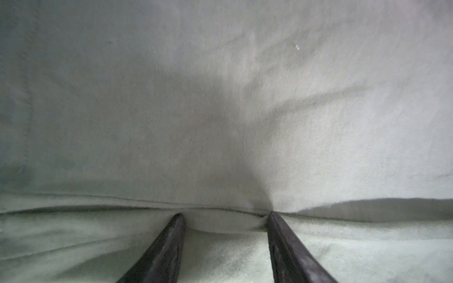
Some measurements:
(1) To line the hand up with the cloth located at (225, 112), how far left or right, and how far up or down (cm)?
Solution: 0 cm to the right / 6 cm up
(2) What distance along the pointing axis separates the jaws from the cloth (cm)?
Solution: 3 cm
